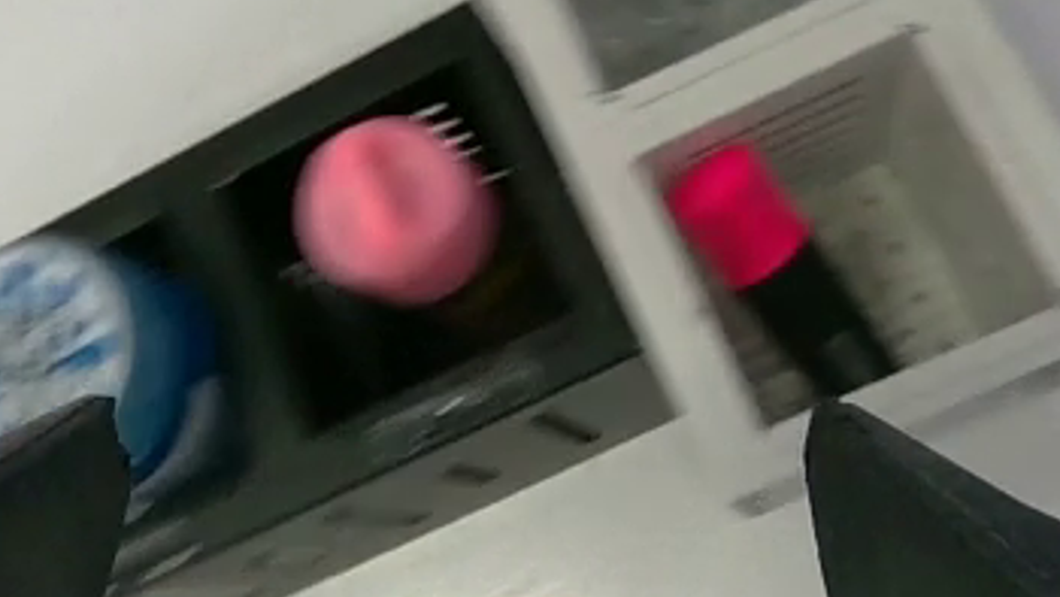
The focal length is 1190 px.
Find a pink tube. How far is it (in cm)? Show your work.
Location: (398, 213)
Endpoints: (322, 143), (466, 287)
Size in pixels = sqrt((466 - 322)^2 + (287 - 143)^2) = 204 px
Actual size: about 5.0 cm
Depth = focal length * actual size / size in pixels = 1190 * 5.0 / 204 = 29.2 cm
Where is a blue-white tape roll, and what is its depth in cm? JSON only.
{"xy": [59, 362], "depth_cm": 28.2}
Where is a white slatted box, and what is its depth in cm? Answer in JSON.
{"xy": [967, 362], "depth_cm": 26.3}
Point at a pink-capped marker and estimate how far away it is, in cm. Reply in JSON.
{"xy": [758, 243], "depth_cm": 31.3}
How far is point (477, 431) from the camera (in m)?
0.293
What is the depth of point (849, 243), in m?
0.382
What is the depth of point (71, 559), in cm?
13.1
